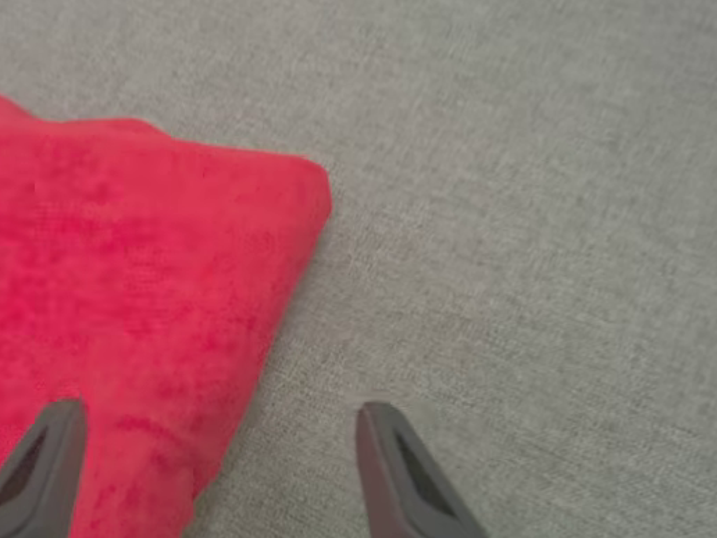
Of the spot at pixel (x=38, y=305) and the spot at pixel (x=172, y=29), the more remote from the camera is the spot at pixel (x=172, y=29).
The range from the camera to the spot at pixel (x=477, y=152) is 21.5 cm.
Of the two, the spot at pixel (x=159, y=35) and the spot at pixel (x=443, y=249), the one nearest the camera is the spot at pixel (x=443, y=249).
As the crow flies, the spot at pixel (x=477, y=152) to the spot at pixel (x=159, y=35) is 12.0 cm.
The camera is separated from the spot at pixel (x=594, y=349) by 18.6 cm.
The z-distance from the camera to the spot at pixel (x=452, y=328) is 18.7 cm.
